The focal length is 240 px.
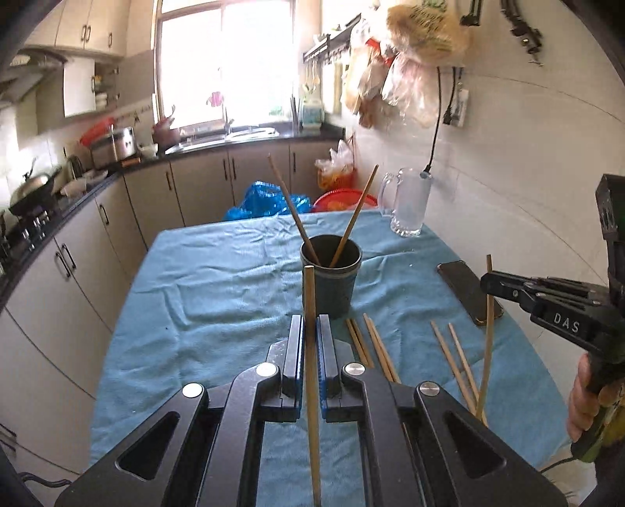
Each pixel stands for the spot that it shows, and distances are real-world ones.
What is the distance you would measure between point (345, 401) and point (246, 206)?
966 mm

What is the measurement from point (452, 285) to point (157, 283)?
56.6 cm

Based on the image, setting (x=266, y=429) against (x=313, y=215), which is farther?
(x=313, y=215)

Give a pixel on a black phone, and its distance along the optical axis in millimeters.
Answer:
(468, 293), 381 millimeters

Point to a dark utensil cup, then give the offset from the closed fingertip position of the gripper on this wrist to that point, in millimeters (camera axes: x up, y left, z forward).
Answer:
(330, 288), offset (-3, -26, 179)

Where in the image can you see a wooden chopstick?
(310, 288)

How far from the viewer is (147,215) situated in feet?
4.340

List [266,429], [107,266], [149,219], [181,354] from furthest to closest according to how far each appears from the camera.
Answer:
[149,219] → [107,266] → [181,354] → [266,429]

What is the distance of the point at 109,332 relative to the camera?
867 mm

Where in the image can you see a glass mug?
[406, 203]

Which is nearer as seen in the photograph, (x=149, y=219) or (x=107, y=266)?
(x=107, y=266)

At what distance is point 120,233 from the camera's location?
1107mm

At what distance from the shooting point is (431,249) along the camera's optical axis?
1.642 feet

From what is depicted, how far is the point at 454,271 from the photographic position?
1.410 ft

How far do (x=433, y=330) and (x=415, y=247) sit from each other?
9.12 inches

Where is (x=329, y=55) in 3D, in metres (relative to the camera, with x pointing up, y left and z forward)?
(1.388, -0.126, 1.181)

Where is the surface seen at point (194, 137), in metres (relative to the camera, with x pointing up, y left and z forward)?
(0.956, 0.908, 1.544)

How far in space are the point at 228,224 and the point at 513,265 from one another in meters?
0.722

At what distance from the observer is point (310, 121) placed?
5.287ft

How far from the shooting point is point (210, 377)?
10.35 inches

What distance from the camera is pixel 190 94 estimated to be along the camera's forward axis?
1.418 meters
